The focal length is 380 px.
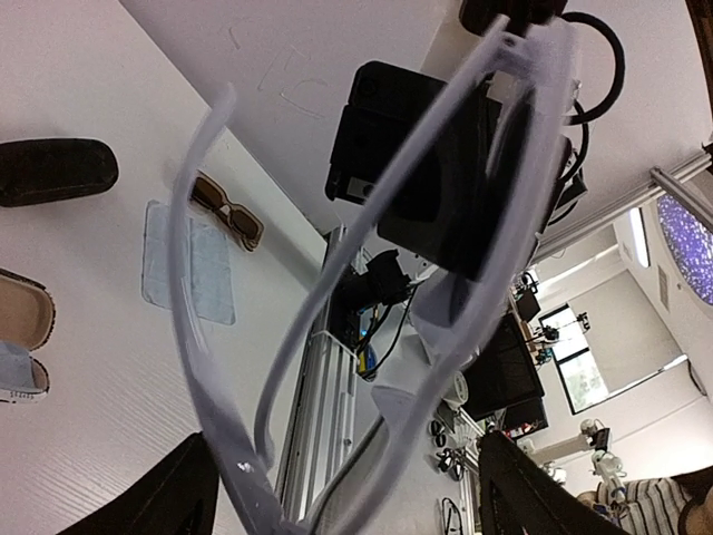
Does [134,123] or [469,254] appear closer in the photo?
[469,254]

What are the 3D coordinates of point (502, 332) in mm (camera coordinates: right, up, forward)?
(854, -390, 1929)

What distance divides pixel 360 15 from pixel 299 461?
0.70 m

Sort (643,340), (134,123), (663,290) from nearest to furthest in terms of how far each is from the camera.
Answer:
(134,123) → (663,290) → (643,340)

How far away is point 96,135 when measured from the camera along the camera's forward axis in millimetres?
386

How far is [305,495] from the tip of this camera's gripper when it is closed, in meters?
0.38

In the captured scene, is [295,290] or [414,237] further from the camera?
[295,290]

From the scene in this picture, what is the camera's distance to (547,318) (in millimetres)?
4736

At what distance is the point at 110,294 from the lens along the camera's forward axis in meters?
0.33

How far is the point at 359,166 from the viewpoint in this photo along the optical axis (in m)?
0.16

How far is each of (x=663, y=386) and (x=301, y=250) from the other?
513.5 cm

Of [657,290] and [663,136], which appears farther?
[657,290]

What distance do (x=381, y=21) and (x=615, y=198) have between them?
2.150 ft

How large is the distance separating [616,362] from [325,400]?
16.580ft

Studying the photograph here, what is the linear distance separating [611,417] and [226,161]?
5.09 metres

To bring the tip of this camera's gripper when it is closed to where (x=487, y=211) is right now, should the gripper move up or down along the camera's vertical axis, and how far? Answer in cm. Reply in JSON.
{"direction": "up", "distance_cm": 6.4}

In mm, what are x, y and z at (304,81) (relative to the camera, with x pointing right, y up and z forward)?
(-77, 332, 651)

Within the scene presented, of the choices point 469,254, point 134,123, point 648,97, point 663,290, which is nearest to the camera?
point 469,254

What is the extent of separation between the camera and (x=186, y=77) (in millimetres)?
643

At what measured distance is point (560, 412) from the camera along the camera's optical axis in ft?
13.51

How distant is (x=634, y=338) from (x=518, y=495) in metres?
5.45

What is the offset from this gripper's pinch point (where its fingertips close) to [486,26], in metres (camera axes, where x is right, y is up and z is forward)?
(0.052, 0.140, 0.023)

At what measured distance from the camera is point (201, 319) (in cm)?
41.6

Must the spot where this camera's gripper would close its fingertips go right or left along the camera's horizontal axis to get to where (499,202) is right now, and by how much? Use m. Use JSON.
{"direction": "right", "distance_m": 0.035}

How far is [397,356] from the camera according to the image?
80.4 cm

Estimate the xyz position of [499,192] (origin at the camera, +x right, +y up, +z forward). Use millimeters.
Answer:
(35, 16, 82)

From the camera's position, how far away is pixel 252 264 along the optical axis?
1.794 feet
